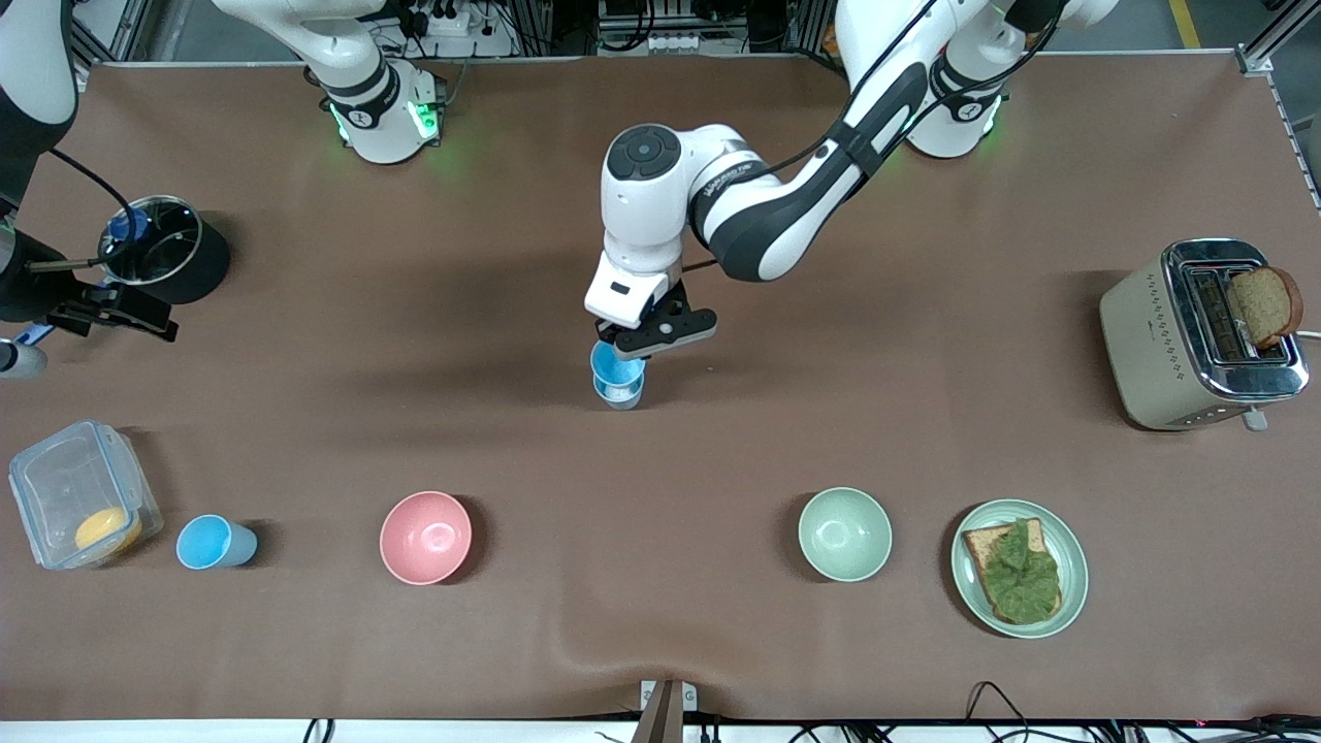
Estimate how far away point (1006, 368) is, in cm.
111.6
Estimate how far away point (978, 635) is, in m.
0.973
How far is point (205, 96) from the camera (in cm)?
133.9
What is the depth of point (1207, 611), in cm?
97.9
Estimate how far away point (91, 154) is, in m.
1.309
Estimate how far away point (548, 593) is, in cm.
100.7
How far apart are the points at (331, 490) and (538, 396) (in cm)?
35.2
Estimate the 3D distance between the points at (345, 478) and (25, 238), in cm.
58.5
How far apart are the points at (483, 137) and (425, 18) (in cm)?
127.9
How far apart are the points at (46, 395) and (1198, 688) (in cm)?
182.2
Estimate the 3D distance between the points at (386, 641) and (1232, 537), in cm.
126.2
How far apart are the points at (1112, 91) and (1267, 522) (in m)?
0.818
